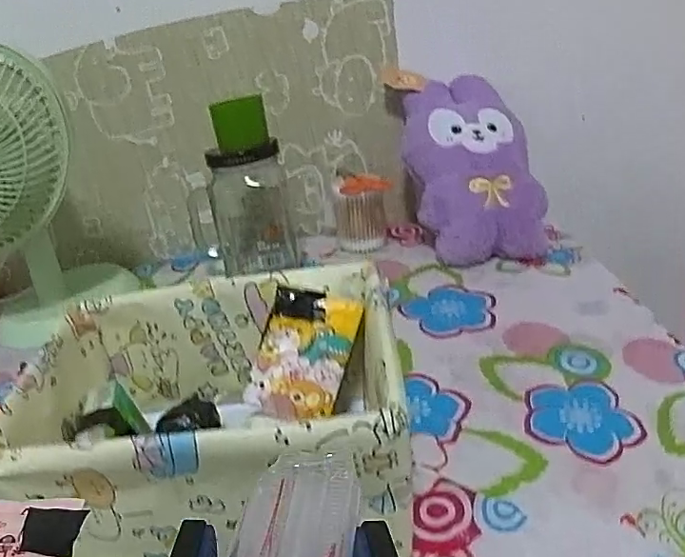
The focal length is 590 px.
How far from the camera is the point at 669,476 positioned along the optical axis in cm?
28.8

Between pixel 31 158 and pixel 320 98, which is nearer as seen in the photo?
pixel 31 158

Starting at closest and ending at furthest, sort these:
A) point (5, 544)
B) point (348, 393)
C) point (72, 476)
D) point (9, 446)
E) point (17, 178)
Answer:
point (5, 544)
point (72, 476)
point (9, 446)
point (348, 393)
point (17, 178)

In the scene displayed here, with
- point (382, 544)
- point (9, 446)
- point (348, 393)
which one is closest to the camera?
point (382, 544)

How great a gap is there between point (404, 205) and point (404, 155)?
0.097 metres

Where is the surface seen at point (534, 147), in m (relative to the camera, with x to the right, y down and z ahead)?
(0.237, -0.169, 0.692)

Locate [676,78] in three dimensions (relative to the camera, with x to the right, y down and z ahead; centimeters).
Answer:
(44.7, -28.6, 66.5)

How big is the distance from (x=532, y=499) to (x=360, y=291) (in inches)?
6.11

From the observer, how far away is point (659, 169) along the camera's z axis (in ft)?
2.335

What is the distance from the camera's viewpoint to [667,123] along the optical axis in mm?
688

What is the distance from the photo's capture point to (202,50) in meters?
0.620

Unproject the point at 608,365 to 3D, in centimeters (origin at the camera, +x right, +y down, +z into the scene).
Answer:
(19.6, 5.5, 39.6)

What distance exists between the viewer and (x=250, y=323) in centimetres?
35.6

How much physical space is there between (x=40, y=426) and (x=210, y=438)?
0.123 meters

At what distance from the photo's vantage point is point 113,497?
8.79 inches

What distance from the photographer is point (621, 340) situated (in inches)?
16.76

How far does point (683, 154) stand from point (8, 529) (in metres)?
0.844

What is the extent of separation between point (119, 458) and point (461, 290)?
0.373m

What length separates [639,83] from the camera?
2.188 feet

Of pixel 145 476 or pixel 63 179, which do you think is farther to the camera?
pixel 63 179

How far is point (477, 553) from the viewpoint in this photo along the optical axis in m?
0.260

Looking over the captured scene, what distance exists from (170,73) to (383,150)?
0.261 metres

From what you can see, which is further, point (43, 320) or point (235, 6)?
point (235, 6)
